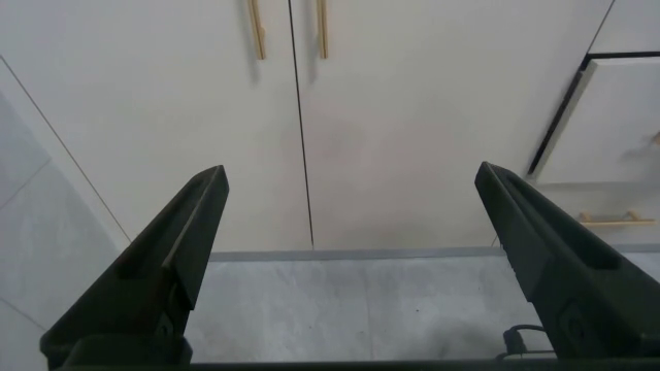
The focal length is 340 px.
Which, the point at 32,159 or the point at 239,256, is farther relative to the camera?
the point at 239,256

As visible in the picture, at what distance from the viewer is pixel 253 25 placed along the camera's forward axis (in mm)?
395

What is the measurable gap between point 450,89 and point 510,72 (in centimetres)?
8.4

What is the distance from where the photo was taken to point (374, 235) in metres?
0.705

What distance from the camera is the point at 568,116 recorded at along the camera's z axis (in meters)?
0.515

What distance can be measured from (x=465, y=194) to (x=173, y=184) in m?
0.529

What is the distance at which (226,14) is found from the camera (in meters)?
0.406

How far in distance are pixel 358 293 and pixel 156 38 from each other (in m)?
0.609

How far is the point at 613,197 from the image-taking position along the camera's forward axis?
25.08 inches

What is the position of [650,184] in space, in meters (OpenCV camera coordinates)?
(0.601, -0.008, 0.621)

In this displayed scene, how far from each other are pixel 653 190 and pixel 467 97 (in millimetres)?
452

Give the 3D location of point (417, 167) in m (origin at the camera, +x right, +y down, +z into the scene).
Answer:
(0.154, -0.038, 0.582)

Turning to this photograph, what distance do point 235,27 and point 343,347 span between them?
597 millimetres

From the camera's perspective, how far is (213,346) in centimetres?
68.3

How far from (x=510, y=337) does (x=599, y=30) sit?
555 mm

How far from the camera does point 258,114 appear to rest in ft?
1.646

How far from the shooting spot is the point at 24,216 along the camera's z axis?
0.502 metres

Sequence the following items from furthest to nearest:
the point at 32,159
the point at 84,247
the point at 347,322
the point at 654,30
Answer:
1. the point at 347,322
2. the point at 84,247
3. the point at 32,159
4. the point at 654,30

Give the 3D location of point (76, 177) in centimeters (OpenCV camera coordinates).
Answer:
(-42.6, -2.0, 57.3)

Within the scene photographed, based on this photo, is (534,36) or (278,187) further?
(278,187)

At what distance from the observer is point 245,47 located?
43.4cm

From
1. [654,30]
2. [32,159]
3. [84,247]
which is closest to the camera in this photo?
[654,30]

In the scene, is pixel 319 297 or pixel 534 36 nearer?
pixel 534 36
